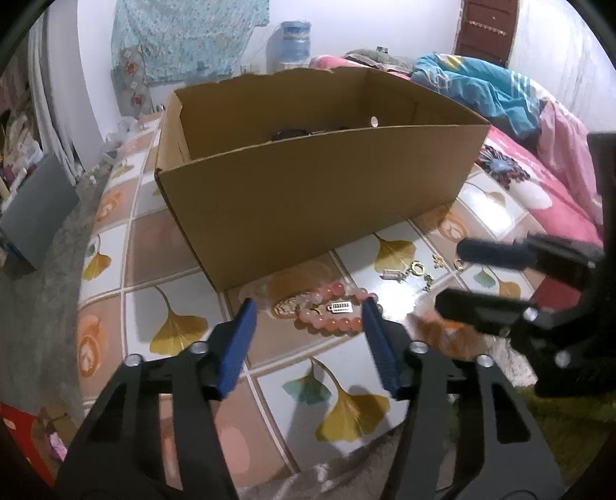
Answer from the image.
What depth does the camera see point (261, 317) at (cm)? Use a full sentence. Looking through the camera, point (261, 317) is about 16.5 cm away.
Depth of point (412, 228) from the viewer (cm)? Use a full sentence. The camera sees point (412, 228) at a depth of 22.6 cm.
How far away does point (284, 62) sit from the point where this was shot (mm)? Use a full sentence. The depth of point (284, 62) is 1522 mm.
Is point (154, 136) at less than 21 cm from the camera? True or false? false
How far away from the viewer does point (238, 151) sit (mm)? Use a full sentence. Measured from the camera, point (238, 151) is 96 mm away.
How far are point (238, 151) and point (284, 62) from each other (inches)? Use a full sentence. Going straight from point (238, 151) to point (284, 62) covers 81.2 in.
